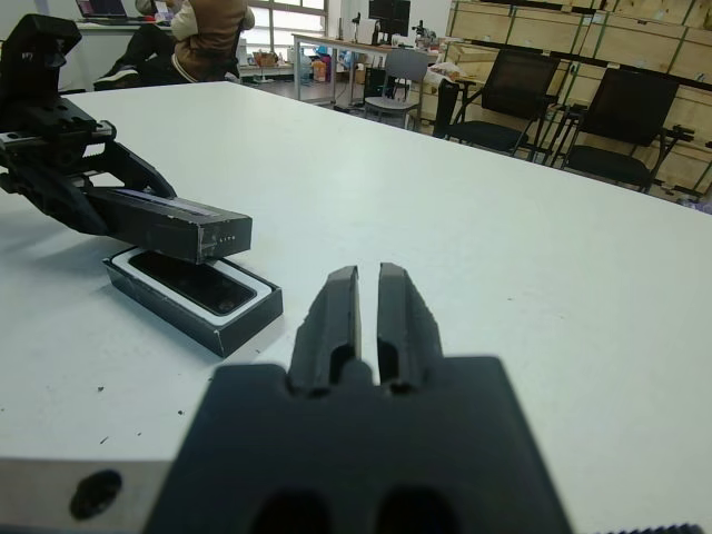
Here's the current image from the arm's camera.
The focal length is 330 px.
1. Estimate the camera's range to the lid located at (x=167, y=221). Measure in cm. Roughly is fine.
20 cm
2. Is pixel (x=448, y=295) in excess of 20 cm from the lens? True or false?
true
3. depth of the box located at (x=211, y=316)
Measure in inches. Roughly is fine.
7 in
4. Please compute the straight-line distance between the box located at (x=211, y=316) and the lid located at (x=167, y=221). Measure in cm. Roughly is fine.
7 cm
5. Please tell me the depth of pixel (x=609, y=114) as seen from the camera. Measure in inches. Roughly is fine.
79 in
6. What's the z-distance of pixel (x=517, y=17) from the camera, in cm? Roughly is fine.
238 cm
